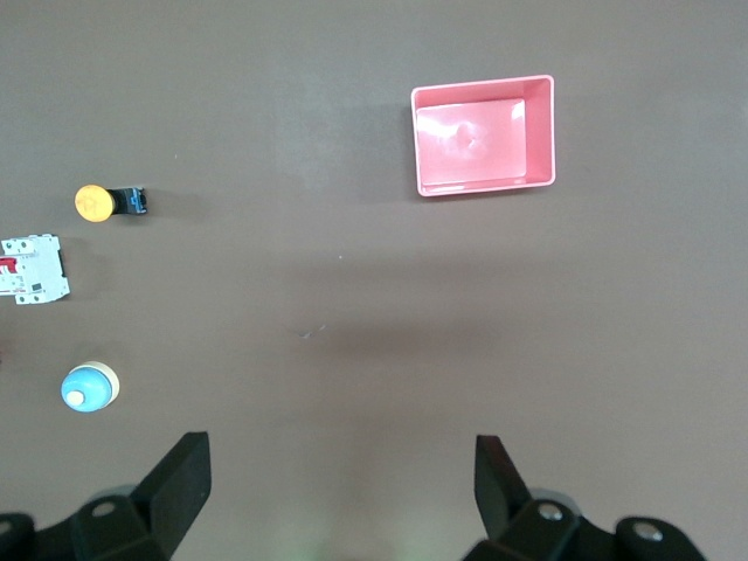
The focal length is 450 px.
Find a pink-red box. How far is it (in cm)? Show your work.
Position in the image: (483, 130)
Opposite edges: (414, 142), (554, 130)
Size in the image = sqrt((554 - 414)^2 + (142 - 130)^2) = 141 px
Actual size ≈ 15.1 cm
Distance from the camera = focal length * actual size / size in the image = 450 * 15.1 / 141 = 48.2 cm
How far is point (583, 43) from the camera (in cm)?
50.9
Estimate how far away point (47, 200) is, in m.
0.55
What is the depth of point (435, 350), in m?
0.59
